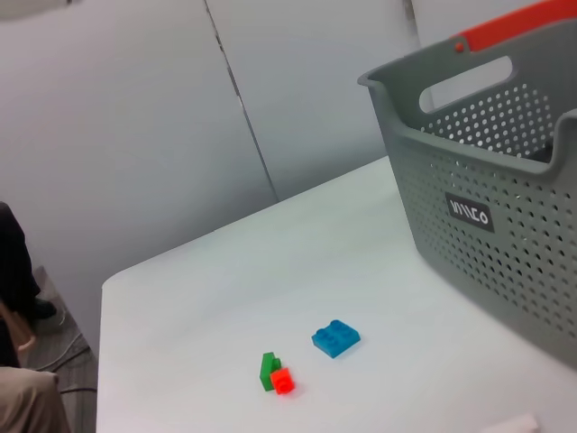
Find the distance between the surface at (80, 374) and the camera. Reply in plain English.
In this image, the depth of the surface at (80, 374) is roughly 1998mm.
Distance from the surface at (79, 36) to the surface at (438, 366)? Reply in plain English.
The Euclidean distance from the surface at (438, 366) to the surface at (79, 36) measures 659mm.
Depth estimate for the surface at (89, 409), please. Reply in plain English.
The distance between the lens and the surface at (89, 409) is 1774mm.
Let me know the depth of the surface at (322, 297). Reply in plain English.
Measured from the camera, the surface at (322, 297) is 581mm away.
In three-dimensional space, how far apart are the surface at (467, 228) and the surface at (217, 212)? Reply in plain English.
The surface at (467, 228) and the surface at (217, 212) sit about 561mm from each other.
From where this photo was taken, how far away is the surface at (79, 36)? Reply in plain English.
The surface at (79, 36) appears at a camera distance of 780mm.
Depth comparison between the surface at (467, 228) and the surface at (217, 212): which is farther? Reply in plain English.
Depth comparison of the surface at (467, 228) and the surface at (217, 212): the farther is the surface at (217, 212).
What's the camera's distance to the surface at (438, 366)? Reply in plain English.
The scene depth at the surface at (438, 366) is 434mm.
